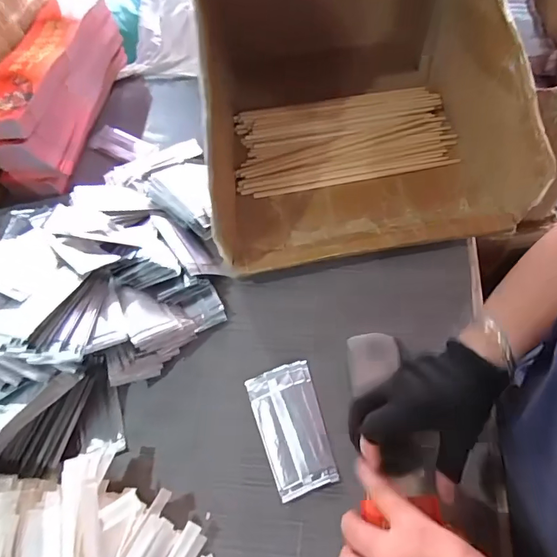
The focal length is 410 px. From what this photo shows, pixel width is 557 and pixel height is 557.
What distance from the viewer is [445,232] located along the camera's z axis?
496mm

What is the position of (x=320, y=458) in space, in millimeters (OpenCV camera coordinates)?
(43, 176, 413)

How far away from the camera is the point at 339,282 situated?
1.691ft

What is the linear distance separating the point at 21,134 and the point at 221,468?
486 millimetres

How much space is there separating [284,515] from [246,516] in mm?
36

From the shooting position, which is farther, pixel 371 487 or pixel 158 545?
pixel 158 545

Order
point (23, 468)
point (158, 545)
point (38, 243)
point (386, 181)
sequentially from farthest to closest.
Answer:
1. point (386, 181)
2. point (38, 243)
3. point (23, 468)
4. point (158, 545)

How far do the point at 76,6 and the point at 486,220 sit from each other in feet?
2.97

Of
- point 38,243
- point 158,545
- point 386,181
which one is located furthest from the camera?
point 386,181

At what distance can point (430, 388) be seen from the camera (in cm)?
33.8

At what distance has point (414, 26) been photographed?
0.77 metres

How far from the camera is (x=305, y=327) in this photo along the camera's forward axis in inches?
19.33

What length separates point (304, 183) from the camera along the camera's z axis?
0.57 m

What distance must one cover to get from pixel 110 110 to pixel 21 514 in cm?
61.1

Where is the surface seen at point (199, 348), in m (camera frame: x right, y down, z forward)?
(-0.088, 0.079, 0.492)

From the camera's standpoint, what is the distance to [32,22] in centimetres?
67.3

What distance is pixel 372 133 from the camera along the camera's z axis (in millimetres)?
604

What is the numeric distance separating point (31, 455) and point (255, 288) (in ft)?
0.90

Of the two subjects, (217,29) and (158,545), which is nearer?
(158,545)

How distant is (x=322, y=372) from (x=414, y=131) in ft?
1.27

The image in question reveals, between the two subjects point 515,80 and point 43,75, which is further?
point 43,75

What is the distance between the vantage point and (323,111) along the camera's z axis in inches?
24.69

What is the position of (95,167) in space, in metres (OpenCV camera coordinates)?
(-0.276, -0.172, 0.664)
